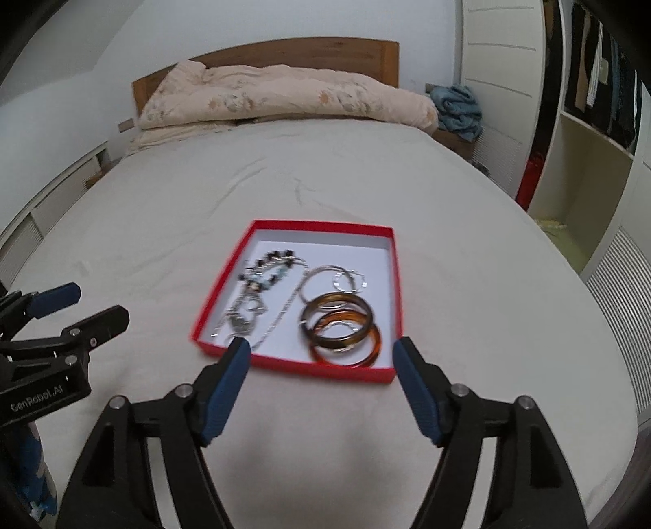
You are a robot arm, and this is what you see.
Compare the surface at <530, 278> with the surface at <362, 398>: which one is closer to the camera?
A) the surface at <362, 398> B) the surface at <530, 278>
-> A) the surface at <362, 398>
Tell me the distance from the camera to the surface at <312, 160>.
A) 616 mm B) 291 mm
-> A) 616 mm
Quick one: the surface at <282, 363> nearer the lens than the surface at <283, 333>?
A) Yes B) No
-> A) Yes
